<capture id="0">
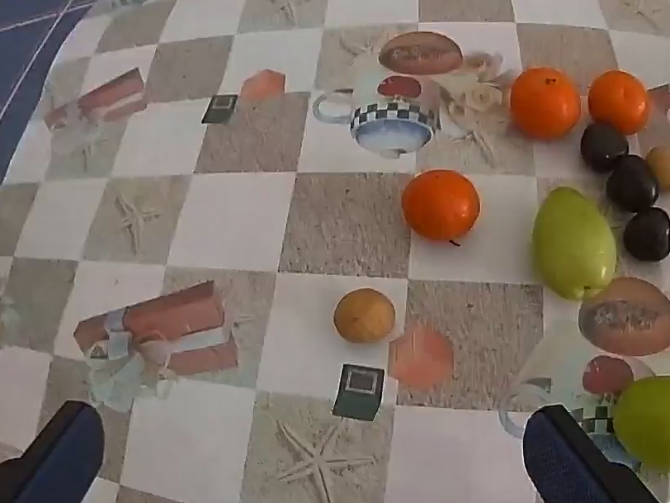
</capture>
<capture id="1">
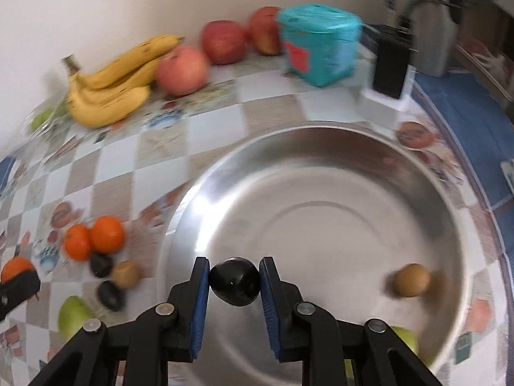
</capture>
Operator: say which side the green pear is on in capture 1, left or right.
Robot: left
